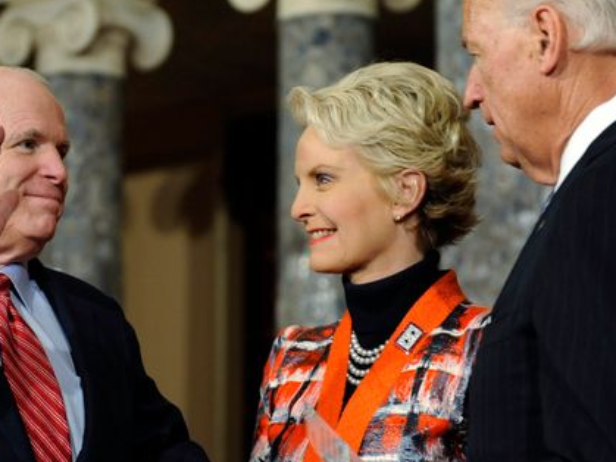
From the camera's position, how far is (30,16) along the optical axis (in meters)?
9.80

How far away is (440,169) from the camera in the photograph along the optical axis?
11.1 ft

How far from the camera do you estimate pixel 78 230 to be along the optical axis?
937 centimetres

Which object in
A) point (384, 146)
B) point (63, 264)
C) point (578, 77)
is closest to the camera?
point (578, 77)

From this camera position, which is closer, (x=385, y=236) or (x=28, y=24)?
(x=385, y=236)

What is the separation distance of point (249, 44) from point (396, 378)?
9.20 m

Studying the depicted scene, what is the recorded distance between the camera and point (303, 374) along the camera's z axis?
11.2 feet

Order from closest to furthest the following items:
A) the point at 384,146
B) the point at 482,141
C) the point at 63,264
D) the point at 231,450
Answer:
the point at 384,146
the point at 482,141
the point at 63,264
the point at 231,450

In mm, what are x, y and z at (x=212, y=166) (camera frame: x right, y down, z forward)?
(-765, -512, 13893)

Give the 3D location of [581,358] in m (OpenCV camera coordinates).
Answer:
(0.35, 0.16, 2.24)

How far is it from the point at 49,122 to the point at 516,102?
1272mm

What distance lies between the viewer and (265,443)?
3.40 metres

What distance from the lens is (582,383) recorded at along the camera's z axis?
7.32 feet

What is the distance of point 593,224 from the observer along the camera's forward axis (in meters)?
2.28

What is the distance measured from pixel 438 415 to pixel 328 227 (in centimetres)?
48

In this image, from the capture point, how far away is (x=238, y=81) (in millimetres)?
13259

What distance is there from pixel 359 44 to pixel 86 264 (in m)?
2.04

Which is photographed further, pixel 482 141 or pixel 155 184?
pixel 155 184

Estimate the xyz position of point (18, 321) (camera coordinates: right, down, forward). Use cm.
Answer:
(-57, 18, 339)

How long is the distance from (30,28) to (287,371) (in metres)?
6.67

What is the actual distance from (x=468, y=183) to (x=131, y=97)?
1035cm

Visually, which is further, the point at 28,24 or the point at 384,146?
the point at 28,24

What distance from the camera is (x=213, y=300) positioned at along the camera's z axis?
542 inches
